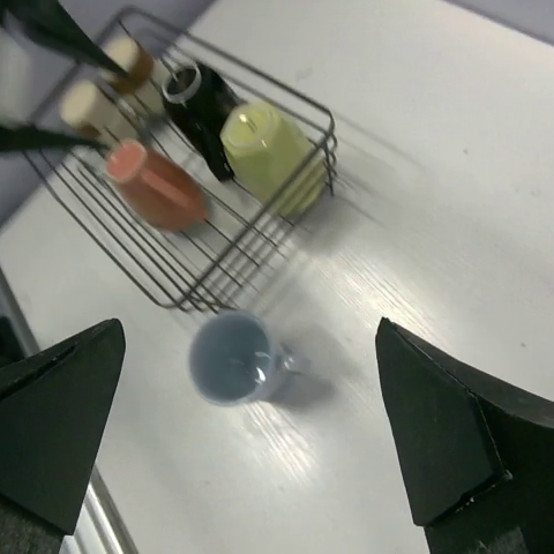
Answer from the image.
### If the camera pans left, does the mug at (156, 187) leave the frame later or earlier than whatever is at the centre right now?
Later.

### For a loop over y counting down from height-1 in top-left-origin pixel coordinates, which is reached first, the mug or the light blue cup?
The light blue cup.

